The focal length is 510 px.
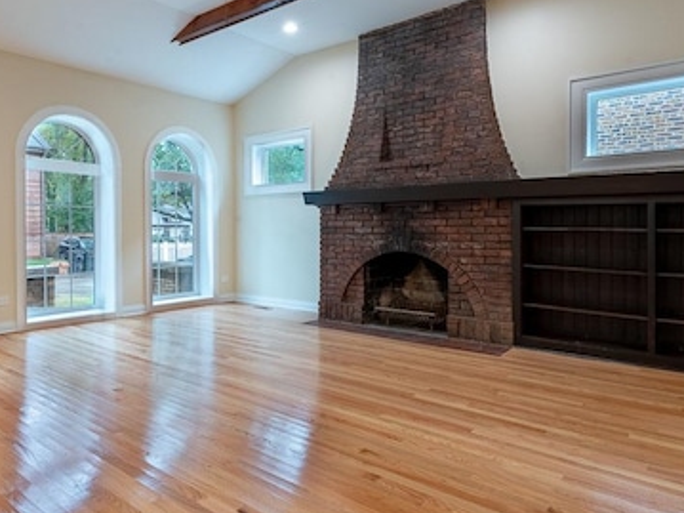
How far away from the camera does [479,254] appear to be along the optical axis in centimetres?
516

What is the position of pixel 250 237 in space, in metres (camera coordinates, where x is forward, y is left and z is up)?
(7.17, 1.37, 0.28)

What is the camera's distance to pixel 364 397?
3.34 metres

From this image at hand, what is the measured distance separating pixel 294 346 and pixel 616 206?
3.01 m

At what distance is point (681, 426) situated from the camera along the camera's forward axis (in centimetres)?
318

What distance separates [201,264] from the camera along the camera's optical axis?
7.17 metres

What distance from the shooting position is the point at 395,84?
5.70 m

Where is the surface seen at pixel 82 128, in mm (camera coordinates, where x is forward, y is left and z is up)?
(5565, 3115, 1532)

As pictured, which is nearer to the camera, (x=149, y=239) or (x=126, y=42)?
(x=126, y=42)

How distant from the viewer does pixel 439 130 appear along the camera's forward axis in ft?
17.8

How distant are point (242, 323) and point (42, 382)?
8.61 ft

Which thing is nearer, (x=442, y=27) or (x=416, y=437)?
(x=416, y=437)

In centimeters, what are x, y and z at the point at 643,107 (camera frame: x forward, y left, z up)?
(476, -242, 125)

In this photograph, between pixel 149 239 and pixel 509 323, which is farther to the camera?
pixel 149 239

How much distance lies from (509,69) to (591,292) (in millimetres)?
2214

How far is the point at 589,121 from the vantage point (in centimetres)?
493

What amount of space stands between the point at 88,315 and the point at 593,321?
17.0 feet

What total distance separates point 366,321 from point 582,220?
232 centimetres

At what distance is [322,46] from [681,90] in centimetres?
359

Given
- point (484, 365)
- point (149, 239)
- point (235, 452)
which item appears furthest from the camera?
point (149, 239)

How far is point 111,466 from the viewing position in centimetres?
217

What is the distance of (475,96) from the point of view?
5.28 metres

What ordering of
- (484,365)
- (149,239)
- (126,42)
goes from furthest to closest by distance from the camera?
(149,239) > (126,42) > (484,365)
